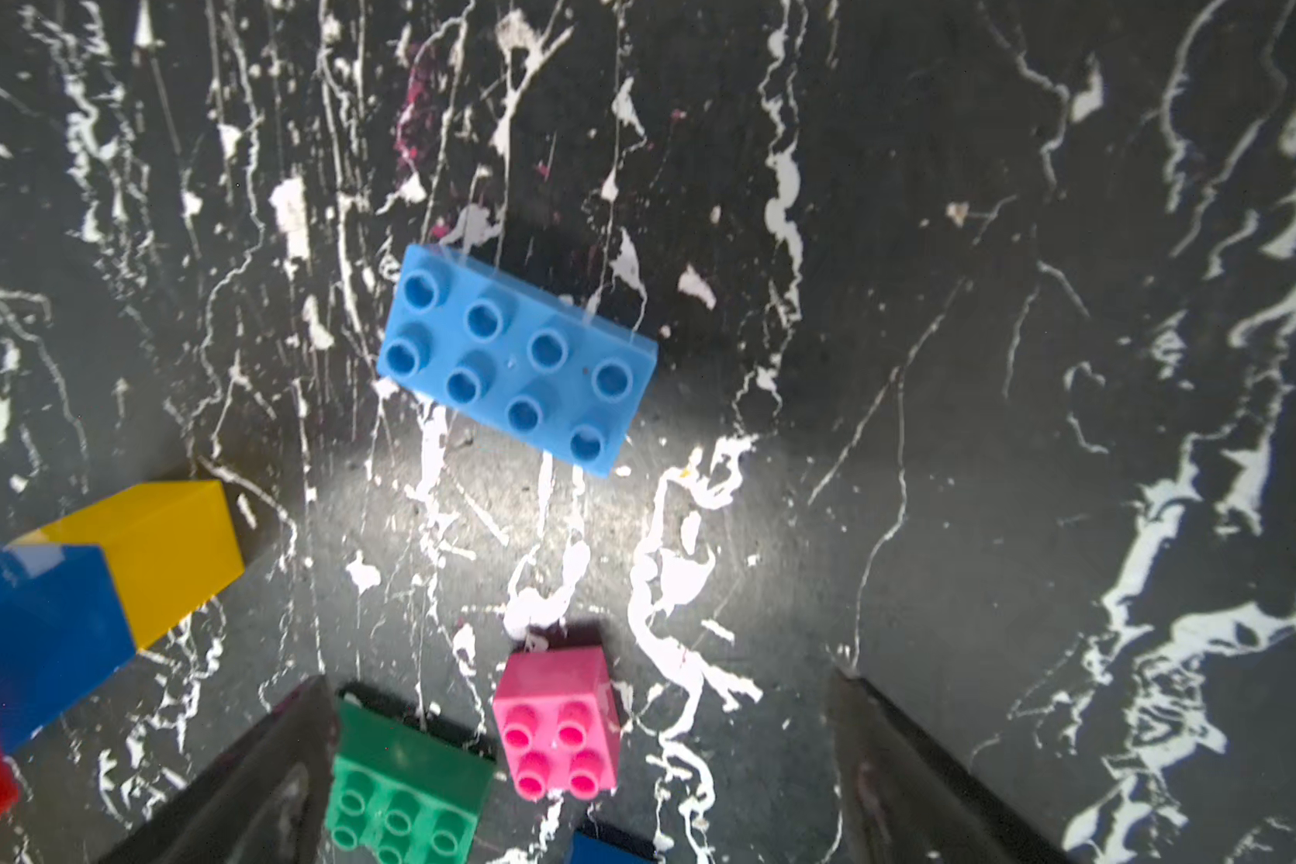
Not the length, the width: how wide is the light blue brick at pixel (542, 371) (millimeters)? -> 34
What is the length of the light blue brick at pixel (542, 371) at its widest or tallest, whichever is longer (millimeters)? -> 63
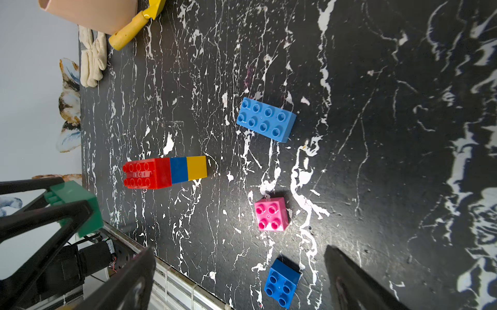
Not the length, the width: how wide is the pink brick at pixel (271, 215) (millimeters)? -> 35
